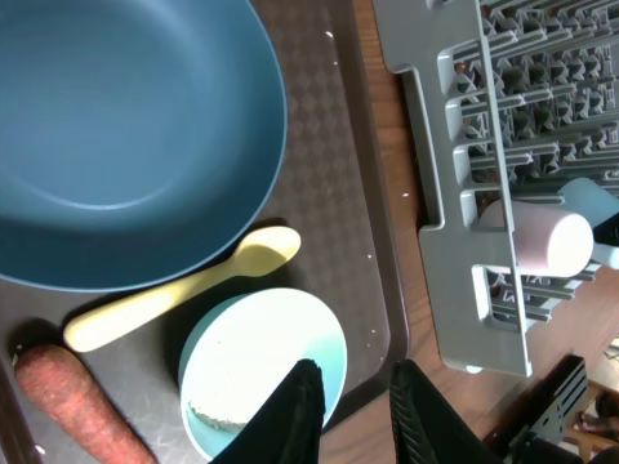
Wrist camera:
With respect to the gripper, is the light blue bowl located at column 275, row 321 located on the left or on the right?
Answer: Left.
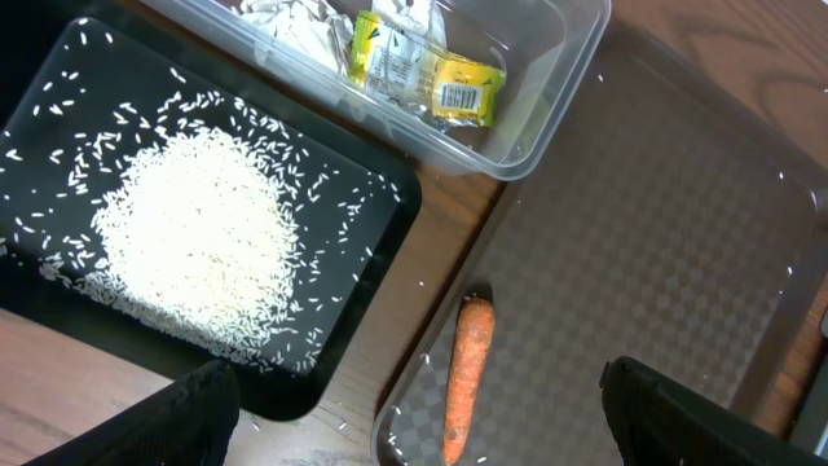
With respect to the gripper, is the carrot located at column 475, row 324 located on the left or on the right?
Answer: Right.
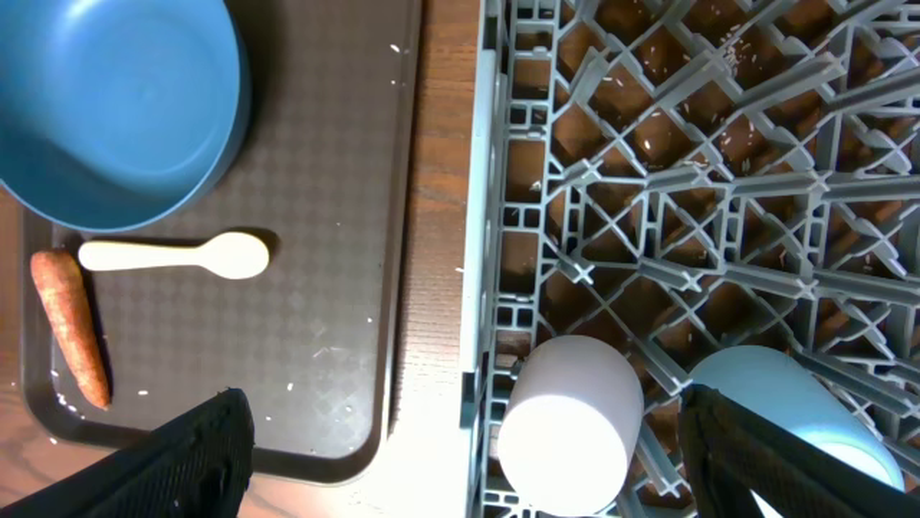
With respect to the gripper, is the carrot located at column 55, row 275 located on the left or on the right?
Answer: Left.
